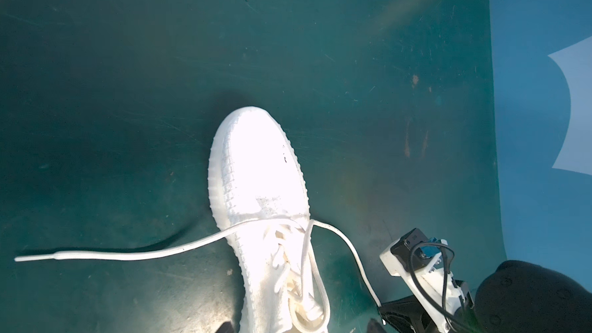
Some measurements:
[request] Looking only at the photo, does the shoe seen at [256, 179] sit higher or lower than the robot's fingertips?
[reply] In the photo, the shoe seen at [256, 179] appears higher than the robot's fingertips.
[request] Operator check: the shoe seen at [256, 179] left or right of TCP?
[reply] Hmm, left.
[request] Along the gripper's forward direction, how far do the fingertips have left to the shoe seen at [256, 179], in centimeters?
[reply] 11.5 centimeters from the fingertips.
